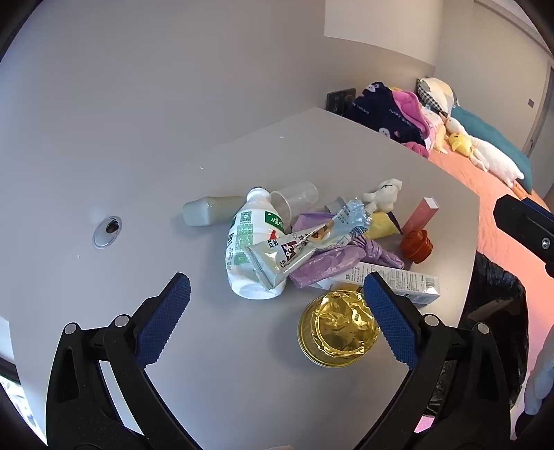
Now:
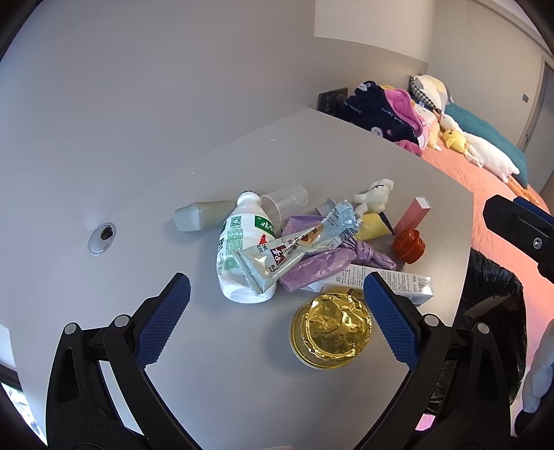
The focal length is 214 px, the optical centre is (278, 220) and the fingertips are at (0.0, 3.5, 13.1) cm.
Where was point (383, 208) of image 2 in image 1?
[391, 208]
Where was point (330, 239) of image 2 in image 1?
[341, 236]
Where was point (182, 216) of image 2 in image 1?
[191, 210]
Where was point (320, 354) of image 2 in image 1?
[330, 351]
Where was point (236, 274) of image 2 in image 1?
[246, 269]
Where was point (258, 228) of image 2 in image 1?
[268, 224]
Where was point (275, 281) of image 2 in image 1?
[285, 277]
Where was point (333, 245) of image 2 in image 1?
[343, 242]
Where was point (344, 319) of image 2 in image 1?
[354, 316]
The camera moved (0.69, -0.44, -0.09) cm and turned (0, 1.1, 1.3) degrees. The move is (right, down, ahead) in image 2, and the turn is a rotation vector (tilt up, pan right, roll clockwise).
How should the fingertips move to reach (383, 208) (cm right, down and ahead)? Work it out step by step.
In image 1: (391, 208)
Lens distortion: too large to triangulate
Estimated depth ≈ 26.9 cm
Right of the camera ≈ 14.4 cm
Down from the camera ≈ -1.6 cm
From the fingertips = (right, down, depth) - fingertips = (14.4, -1.6, 26.9) - (0.0, 3.5, 13.1) = (14.4, -5.1, 13.8) cm
Is that point where the fingertips would close? no
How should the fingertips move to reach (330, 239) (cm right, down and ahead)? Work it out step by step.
In image 1: (341, 236)
Lens distortion: small
With the camera's turn undone = (341, 236) rotated by (0, -1.1, -1.3) degrees = (337, 235)
Disparity in x = 337 - 330 = 7 px, too small to triangulate
Estimated depth ≈ 21.8 cm
Right of the camera ≈ 5.5 cm
Down from the camera ≈ 2.0 cm
From the fingertips = (right, down, depth) - fingertips = (5.5, 2.0, 21.8) - (0.0, 3.5, 13.1) = (5.5, -1.5, 8.7) cm
Is that point where the fingertips would close? no
